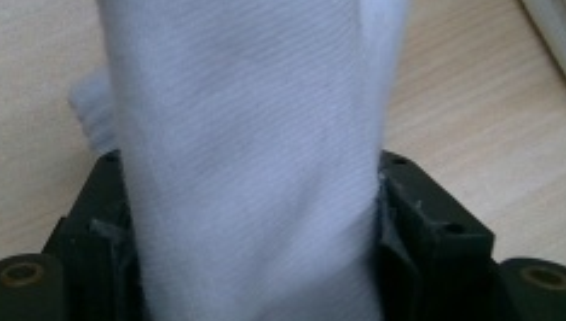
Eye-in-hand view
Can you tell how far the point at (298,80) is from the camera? 7.0 cm
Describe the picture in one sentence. A pale grey piece of fabric is seen close up between the black jaws of a gripper, above a light wood-grain surface.
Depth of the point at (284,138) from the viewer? 7.1 cm
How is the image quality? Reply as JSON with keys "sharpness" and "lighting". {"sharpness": "slightly soft", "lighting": "moderate"}
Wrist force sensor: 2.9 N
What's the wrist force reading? 2.9 N
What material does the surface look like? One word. Wood
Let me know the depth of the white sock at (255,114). 6.8 cm
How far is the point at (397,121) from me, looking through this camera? 15.3 cm
